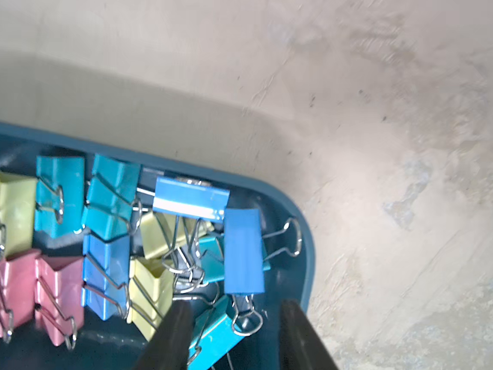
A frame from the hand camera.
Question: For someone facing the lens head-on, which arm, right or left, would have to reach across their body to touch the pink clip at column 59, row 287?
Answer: Left

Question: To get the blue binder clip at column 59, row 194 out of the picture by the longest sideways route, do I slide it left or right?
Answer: Right

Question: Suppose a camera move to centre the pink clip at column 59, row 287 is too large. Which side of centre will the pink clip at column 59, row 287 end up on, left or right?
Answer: Right

